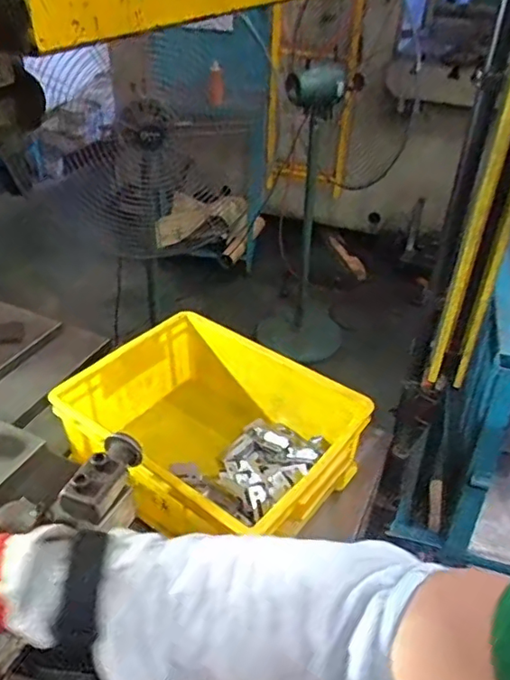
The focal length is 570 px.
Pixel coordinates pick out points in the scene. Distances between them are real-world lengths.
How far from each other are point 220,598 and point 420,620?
10.7 cm

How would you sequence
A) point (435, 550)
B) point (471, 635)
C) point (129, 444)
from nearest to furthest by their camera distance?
point (471, 635) → point (129, 444) → point (435, 550)

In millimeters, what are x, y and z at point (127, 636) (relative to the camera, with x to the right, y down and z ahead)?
(-72, 168, 323)

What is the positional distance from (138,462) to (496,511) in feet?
2.526

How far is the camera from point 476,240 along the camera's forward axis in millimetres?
710

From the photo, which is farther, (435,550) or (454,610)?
(435,550)

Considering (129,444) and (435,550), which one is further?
(435,550)

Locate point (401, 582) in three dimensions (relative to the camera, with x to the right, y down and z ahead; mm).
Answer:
(81, 133, 314)

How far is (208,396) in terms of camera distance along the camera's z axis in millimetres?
905

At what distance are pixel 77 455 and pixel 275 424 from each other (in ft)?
0.951

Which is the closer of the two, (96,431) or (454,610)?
(454,610)

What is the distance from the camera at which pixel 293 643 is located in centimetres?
31.7

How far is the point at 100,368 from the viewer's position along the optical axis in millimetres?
774

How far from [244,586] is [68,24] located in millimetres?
288

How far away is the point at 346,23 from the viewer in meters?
2.532

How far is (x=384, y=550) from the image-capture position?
0.337m

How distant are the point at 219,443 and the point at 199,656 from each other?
1.733 ft

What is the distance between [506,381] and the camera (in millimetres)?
798

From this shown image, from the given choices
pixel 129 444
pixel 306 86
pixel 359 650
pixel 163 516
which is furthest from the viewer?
pixel 306 86

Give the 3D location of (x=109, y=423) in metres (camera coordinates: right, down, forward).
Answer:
(-0.213, 0.122, 0.829)

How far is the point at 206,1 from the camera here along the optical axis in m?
0.304

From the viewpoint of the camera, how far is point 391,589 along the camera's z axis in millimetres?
313

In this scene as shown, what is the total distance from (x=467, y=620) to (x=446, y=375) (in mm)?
640
